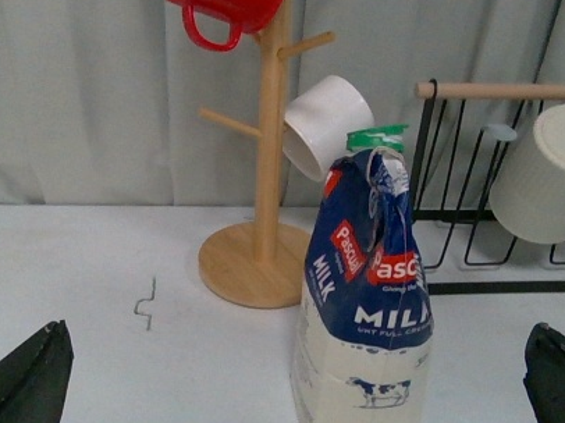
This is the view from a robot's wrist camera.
(1) Would the gripper be moving away from the green cap at <387, 135> if it shifted to the right?
Solution: No.
(2) Find the green cap at <387, 135> in the image. Is the wooden mug stand at <248, 260> to the right or left of it?
Solution: Left.
(3) Toward the wooden mug stand at <248, 260> in the image: is the green cap at <387, 135> moved up or down?
Solution: Down.
